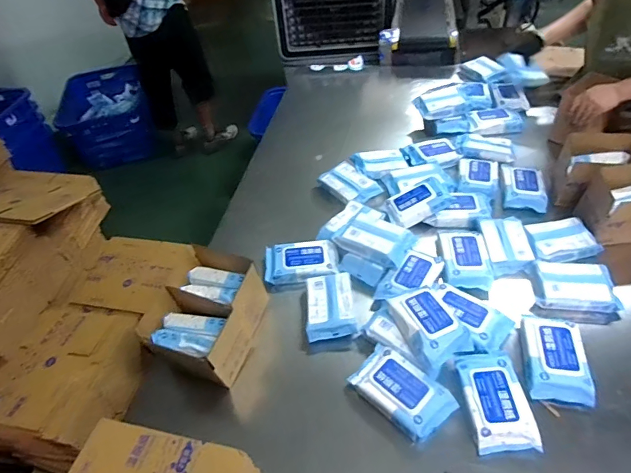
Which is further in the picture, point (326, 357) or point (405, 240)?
point (405, 240)

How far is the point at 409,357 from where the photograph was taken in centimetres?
83.9

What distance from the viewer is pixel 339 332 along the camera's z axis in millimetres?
905

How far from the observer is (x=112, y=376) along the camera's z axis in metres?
0.897

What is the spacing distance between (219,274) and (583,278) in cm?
79.2

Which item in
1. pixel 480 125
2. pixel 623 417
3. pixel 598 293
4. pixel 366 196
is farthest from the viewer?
pixel 480 125

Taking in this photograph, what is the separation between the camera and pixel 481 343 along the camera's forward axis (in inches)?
33.76

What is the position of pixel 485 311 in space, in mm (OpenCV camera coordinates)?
(358, 159, 898)

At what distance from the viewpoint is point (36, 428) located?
2.476 ft

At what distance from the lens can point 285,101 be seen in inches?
69.01

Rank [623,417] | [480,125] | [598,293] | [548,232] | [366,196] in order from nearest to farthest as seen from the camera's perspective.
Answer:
[623,417]
[598,293]
[548,232]
[366,196]
[480,125]

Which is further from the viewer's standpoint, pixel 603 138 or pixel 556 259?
pixel 603 138

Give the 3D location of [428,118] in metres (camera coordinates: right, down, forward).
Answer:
(0.381, -0.399, 1.436)

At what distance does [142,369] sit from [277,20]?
7.609ft

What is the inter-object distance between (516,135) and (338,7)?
1659mm

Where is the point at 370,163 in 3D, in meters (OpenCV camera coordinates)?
(0.165, -0.217, 1.267)

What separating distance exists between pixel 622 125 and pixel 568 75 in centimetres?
35.9

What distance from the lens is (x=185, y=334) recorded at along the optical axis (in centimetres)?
81.4

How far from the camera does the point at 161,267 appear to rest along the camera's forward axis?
106.5cm

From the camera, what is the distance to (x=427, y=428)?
2.482 ft

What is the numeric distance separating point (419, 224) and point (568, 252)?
0.348 metres

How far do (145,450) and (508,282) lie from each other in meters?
0.798
